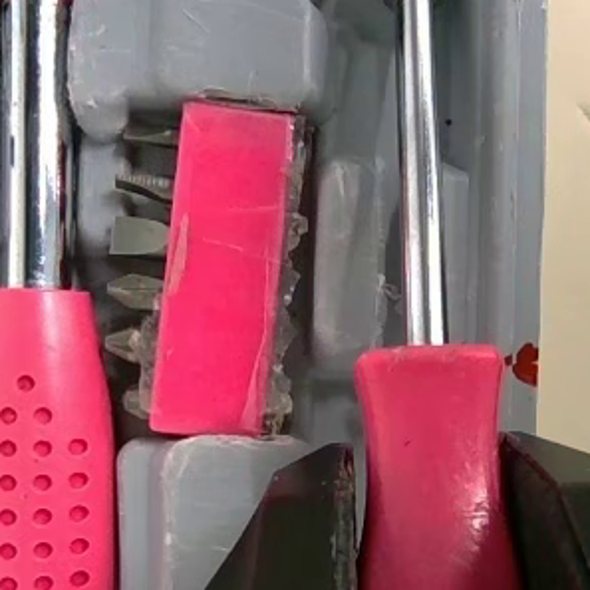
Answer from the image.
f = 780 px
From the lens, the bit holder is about 10 cm away.
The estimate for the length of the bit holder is 4 cm.
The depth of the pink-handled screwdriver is 10 cm.
